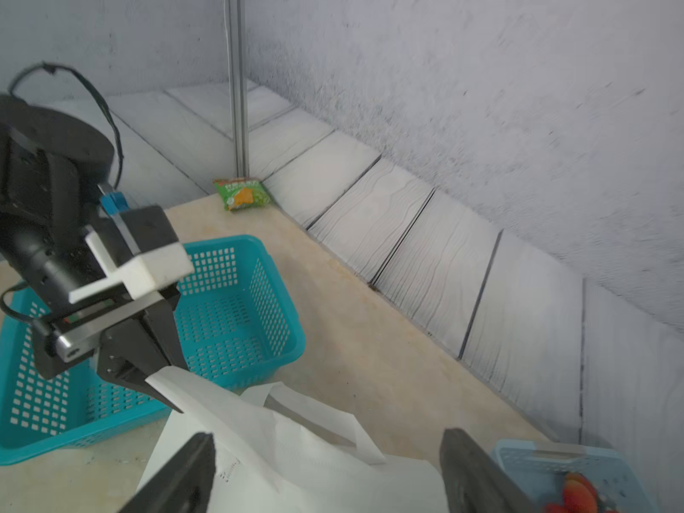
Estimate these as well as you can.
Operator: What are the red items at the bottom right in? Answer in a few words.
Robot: a light blue container
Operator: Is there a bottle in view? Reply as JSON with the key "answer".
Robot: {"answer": "no"}
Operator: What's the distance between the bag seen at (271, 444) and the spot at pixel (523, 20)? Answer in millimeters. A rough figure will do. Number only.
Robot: 526
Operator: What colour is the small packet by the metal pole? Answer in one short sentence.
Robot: The packet is mostly green.
